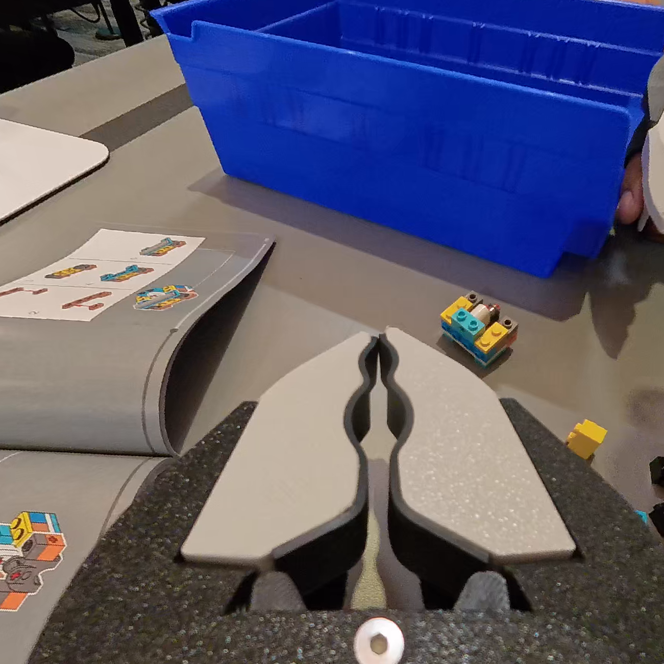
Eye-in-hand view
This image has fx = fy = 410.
Query: Estimate the distance from the camera to the open booklet at (51, 378). (in cm) Just the number.
Result: 18.1
Query: Estimate the distance from the camera to the blue bin at (423, 151). (in cm) Just the number.
Result: 23.2
Query: Estimate the distance from the camera to the grey table at (370, 246). (in cm) Just the number.
Result: 28.3
Query: Estimate the distance from the camera to pixel (658, 331). (in cm) Just the number.
Result: 21.4
